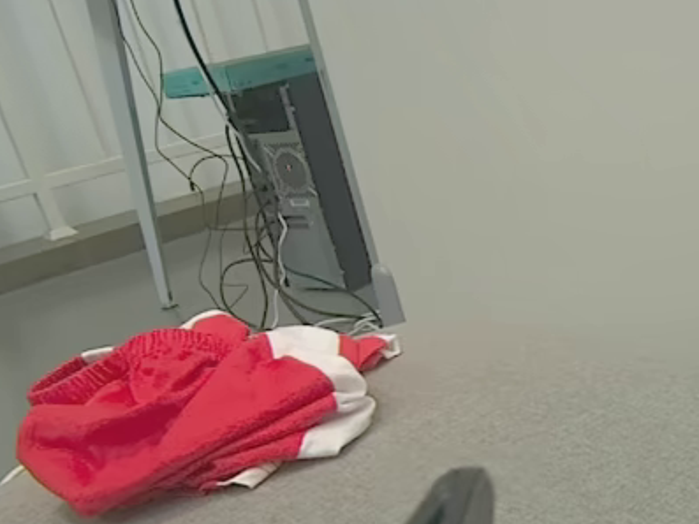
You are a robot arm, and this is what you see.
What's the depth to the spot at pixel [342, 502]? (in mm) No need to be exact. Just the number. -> 396
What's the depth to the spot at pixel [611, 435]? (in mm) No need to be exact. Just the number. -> 389
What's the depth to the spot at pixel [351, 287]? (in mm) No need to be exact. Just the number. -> 2140
